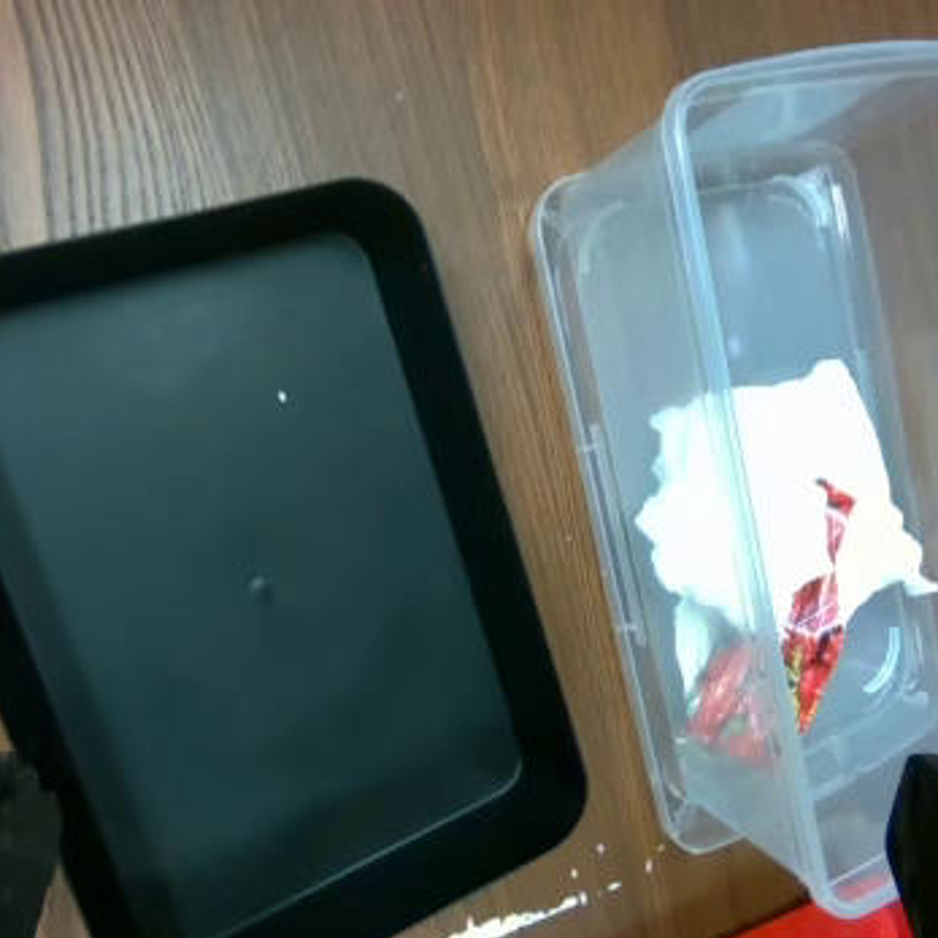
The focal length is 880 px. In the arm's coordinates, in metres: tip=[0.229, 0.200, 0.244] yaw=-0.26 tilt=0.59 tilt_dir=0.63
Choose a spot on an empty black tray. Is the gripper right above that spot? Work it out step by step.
Empty black tray: at (231, 544)
Going straight down, the gripper lands at: (202, 571)
Gap right in the image ≈ 0.011 m
Gap up in the image ≈ 0.010 m
Image right, in the arm's axes = (cos(yaw), sin(yaw)) = (cos(-0.26), sin(-0.26)) = (0.966, -0.257)
Image up, in the arm's axes = (-sin(yaw), cos(yaw)) = (0.257, 0.966)
Move = gap right × image right + gap up × image up = 0.011 × (0.966, -0.257) + 0.010 × (0.257, 0.966) = (0.013, 0.007) m
Goal = tip + move = (0.229, 0.200) + (0.013, 0.007) = (0.242, 0.207) m
Distance to move = √(0.013² + 0.007²) = 0.015 m
Lined up (within 0.02 m)? 0.015 < 0.02, so yes
